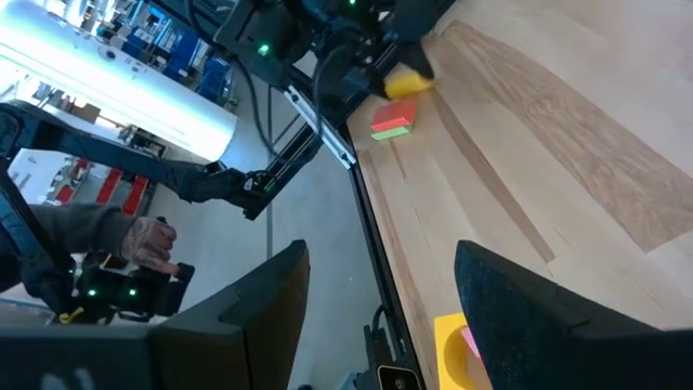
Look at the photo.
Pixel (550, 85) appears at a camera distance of 0.315 metres.
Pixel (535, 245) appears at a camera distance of 0.269 metres.
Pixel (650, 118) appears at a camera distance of 0.243 metres.
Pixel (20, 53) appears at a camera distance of 3.201 metres.
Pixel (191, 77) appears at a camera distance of 4.676 metres.
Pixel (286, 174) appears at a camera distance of 0.648 metres.
